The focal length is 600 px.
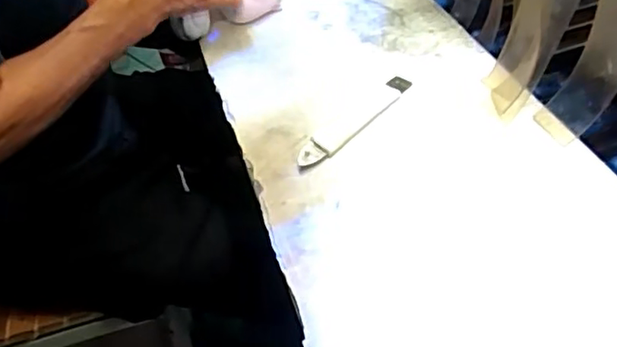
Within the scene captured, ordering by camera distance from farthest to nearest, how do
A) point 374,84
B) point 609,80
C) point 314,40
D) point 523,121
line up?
point 314,40 > point 374,84 > point 523,121 > point 609,80

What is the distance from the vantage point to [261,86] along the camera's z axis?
675 millimetres

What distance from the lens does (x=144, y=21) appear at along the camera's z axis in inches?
25.31

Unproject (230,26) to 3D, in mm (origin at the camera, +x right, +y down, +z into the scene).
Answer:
(-101, -193, 798)

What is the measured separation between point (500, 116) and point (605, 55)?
4.33 inches

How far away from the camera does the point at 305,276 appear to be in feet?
1.54

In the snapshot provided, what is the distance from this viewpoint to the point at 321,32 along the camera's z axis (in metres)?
0.76

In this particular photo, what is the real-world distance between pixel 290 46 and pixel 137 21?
0.18 meters

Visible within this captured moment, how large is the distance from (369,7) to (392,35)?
7.8 centimetres

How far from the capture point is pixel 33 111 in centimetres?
57.3

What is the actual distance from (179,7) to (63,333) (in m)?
0.44

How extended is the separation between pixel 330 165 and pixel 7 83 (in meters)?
0.30

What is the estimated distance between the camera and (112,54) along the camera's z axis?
64.5 centimetres

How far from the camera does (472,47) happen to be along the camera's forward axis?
0.68m

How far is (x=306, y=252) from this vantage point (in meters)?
0.48

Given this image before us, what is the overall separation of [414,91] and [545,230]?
0.736ft

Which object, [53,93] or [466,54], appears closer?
[53,93]

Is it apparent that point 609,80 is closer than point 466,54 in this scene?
Yes

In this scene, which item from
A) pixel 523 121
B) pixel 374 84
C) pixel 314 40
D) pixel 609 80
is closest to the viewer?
pixel 609 80

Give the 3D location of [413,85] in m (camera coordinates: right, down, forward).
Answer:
(0.112, -0.093, 0.636)

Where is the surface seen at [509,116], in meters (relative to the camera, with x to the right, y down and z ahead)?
(0.196, -0.055, 0.577)

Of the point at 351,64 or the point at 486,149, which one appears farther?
the point at 351,64

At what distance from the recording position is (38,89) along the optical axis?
57.2 cm
